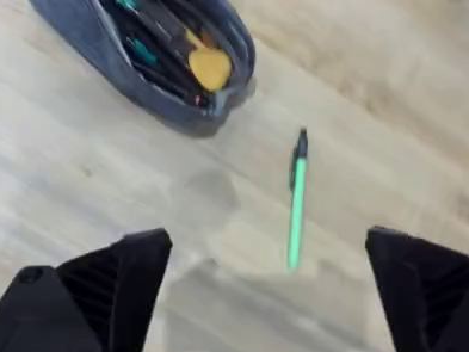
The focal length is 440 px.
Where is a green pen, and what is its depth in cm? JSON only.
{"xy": [301, 148], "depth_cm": 44.3}
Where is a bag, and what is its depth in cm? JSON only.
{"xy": [81, 19], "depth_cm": 37.8}
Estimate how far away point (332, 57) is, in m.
0.47
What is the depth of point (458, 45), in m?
0.50
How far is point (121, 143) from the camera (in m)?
0.42
